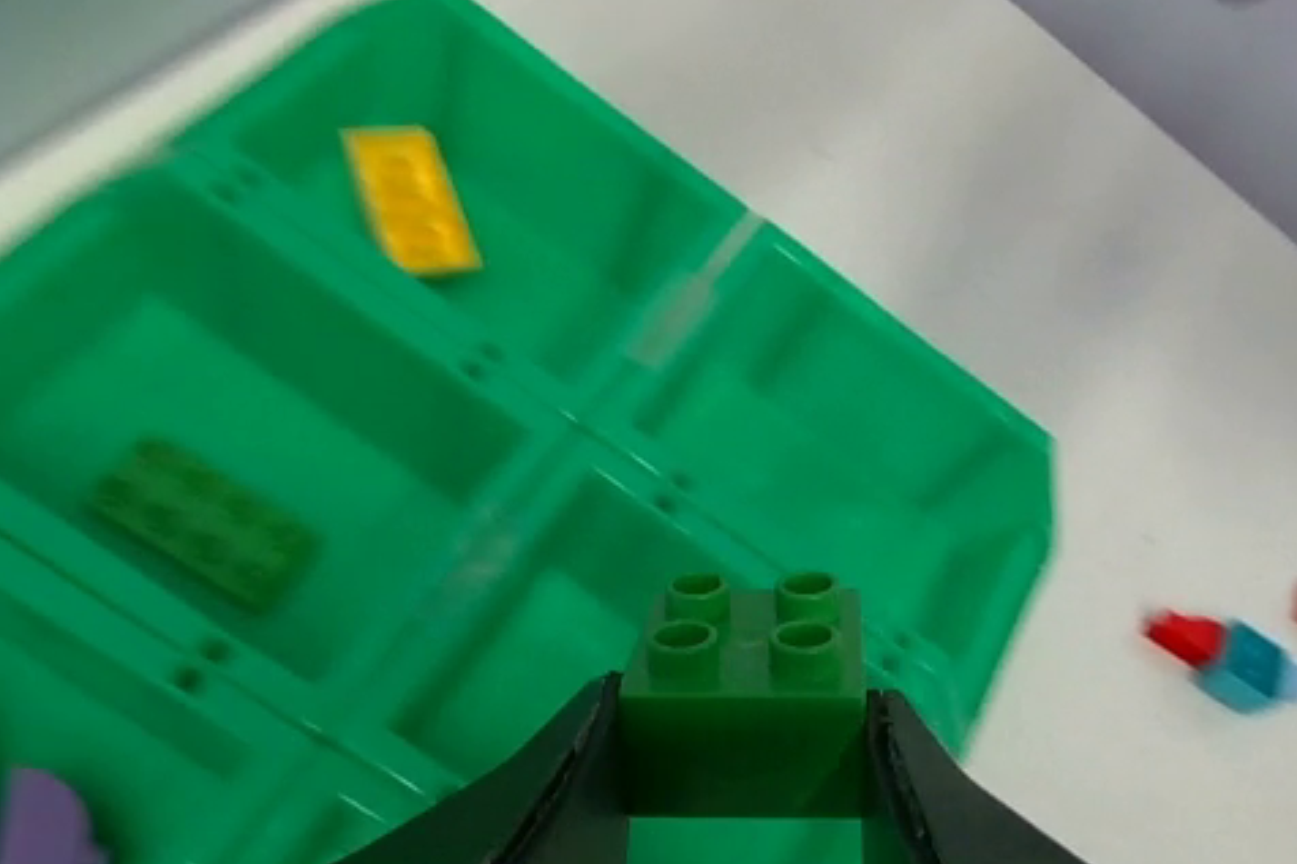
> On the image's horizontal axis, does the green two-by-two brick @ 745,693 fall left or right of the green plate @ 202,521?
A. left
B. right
B
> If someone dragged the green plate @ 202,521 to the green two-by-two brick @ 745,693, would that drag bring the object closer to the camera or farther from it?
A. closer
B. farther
A
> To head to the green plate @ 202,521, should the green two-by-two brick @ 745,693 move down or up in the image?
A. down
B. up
B
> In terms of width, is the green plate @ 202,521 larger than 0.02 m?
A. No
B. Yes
B
